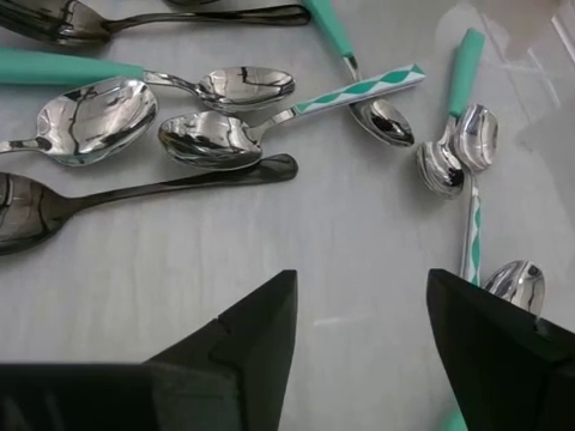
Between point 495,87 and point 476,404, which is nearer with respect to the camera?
point 476,404

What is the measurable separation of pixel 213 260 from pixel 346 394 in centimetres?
8.8

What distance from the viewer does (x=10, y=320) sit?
0.159 m

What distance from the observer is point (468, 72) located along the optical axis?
0.294 metres

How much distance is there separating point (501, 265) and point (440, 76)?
0.160 meters

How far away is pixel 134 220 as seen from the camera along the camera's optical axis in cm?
18.8

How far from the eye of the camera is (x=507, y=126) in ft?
0.978

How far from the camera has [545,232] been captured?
10.17 inches

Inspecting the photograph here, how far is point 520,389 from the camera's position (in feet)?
0.198

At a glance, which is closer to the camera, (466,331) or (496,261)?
(466,331)

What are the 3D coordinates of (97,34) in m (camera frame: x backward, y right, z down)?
(-0.218, -0.102, -0.098)

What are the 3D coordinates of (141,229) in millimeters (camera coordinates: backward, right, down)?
(-187, -67, 6)

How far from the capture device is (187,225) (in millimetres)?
193

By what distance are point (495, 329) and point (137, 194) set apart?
6.64 inches

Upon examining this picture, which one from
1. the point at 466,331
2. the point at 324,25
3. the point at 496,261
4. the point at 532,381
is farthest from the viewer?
the point at 324,25

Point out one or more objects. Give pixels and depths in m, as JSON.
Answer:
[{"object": "mint-handled spoons", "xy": [461, 96], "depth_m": 0.277}]

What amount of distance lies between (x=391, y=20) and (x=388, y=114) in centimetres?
12.7

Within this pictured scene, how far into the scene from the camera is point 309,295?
194mm
